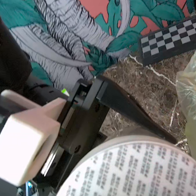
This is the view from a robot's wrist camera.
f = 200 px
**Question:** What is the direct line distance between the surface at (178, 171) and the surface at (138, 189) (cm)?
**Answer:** Around 1.7 centimetres.

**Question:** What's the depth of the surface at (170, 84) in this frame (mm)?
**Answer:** Its depth is about 591 millimetres.

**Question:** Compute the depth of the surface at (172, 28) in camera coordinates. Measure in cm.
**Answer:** I'd estimate 68.9 centimetres.

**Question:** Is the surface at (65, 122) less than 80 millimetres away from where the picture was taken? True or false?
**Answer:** False

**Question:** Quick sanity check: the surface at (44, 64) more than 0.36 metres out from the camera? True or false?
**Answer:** True

